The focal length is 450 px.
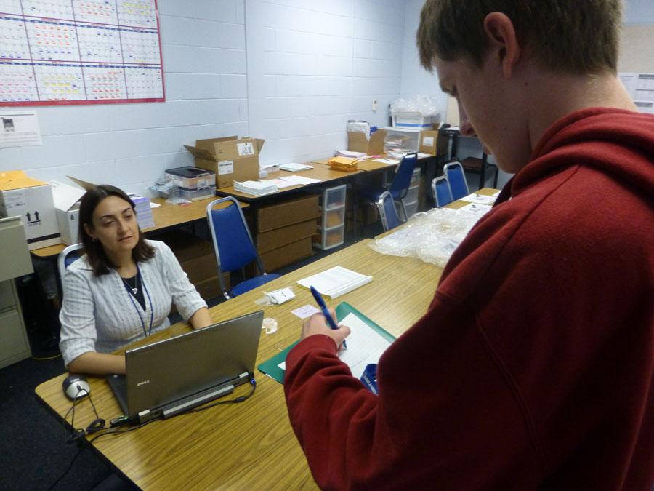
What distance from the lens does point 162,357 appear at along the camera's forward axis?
1.03m

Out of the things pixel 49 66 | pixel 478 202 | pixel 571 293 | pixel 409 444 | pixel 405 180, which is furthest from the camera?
pixel 405 180

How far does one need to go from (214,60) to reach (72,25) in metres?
1.10

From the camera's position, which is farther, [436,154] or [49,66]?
[436,154]

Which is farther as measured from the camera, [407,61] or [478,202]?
[407,61]

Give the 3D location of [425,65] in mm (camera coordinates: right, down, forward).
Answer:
(147, -267, 665)

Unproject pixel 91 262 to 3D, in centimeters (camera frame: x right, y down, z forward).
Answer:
(-87, 6, 164)

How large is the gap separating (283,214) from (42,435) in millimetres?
2184

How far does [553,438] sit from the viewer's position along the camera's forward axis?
0.41 metres

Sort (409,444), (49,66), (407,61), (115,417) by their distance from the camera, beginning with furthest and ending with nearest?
(407,61)
(49,66)
(115,417)
(409,444)

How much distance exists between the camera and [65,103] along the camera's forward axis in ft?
9.33

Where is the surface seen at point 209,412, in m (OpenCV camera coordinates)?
(-0.30, 0.43, 1.15)

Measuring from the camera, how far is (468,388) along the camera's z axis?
407 mm

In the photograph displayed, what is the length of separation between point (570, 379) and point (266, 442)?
0.84 meters

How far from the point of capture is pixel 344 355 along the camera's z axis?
3.94 ft

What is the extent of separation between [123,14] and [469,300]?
11.1 ft

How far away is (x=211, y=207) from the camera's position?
2.45m

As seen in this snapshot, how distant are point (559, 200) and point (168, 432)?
3.41 ft

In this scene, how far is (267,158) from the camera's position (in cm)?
435

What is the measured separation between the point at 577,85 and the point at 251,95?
382 centimetres

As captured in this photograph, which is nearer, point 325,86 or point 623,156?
point 623,156

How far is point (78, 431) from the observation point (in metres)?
1.08

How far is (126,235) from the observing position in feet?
5.53
